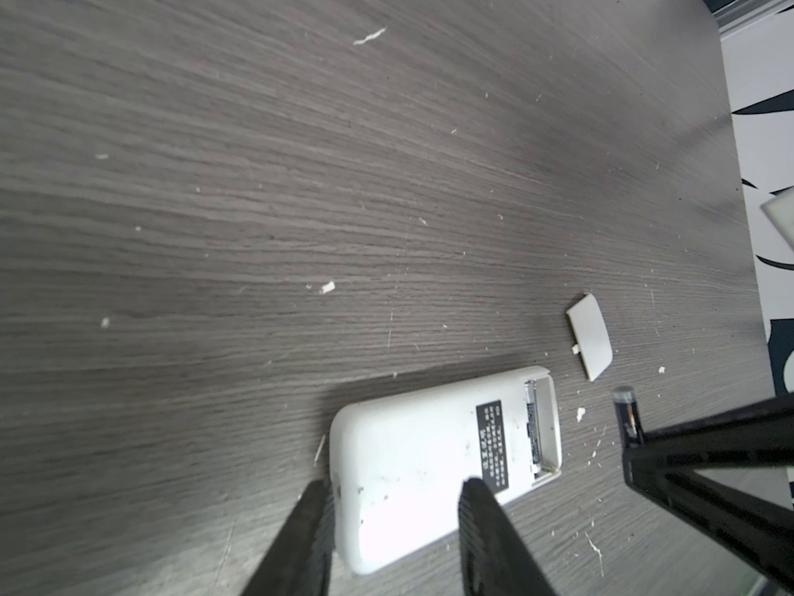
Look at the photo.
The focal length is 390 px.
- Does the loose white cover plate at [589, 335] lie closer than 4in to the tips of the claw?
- No.
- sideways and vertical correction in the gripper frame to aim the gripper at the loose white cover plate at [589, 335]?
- Right by 5.4in and down by 2.4in.
